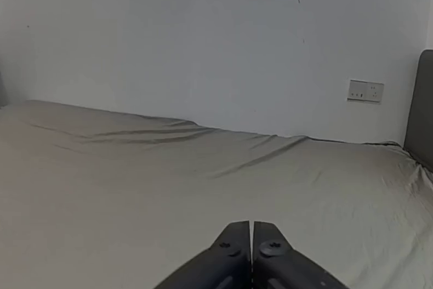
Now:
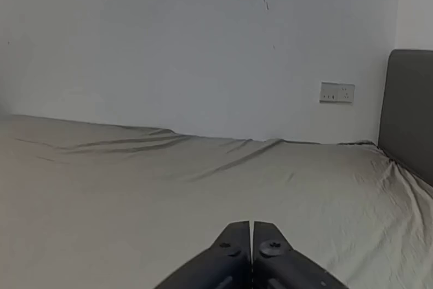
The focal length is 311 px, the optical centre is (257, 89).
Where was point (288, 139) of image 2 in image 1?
[313, 136]
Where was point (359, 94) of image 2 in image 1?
[388, 93]
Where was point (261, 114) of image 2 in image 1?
[286, 110]
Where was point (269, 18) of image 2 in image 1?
[300, 11]
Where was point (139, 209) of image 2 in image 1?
[162, 206]
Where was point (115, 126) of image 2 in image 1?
[136, 116]
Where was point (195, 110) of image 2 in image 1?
[219, 103]
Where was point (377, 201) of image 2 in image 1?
[407, 206]
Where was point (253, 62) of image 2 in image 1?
[281, 56]
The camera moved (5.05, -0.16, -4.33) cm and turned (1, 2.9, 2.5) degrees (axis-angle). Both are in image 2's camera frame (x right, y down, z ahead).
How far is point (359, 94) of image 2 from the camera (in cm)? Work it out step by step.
Same point in image 1: (388, 93)
Lens distortion: too large to triangulate
Estimated depth ~ 153.1 cm
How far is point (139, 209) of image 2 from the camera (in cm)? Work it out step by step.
Same point in image 1: (162, 206)
Lens distortion: too large to triangulate
Estimated depth ~ 75.9 cm
